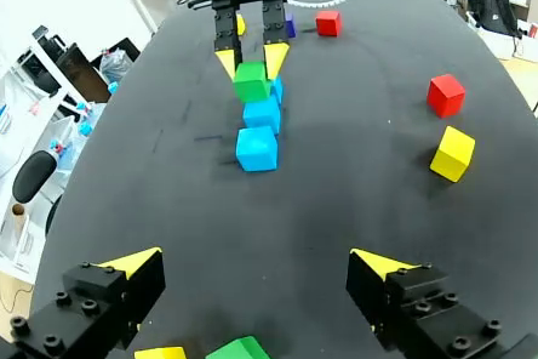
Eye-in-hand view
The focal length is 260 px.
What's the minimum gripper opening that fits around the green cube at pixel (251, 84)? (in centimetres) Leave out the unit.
3.4

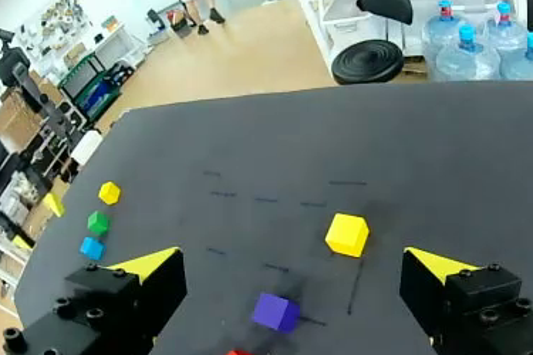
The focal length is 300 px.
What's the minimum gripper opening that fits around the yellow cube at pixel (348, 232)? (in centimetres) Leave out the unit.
3.6

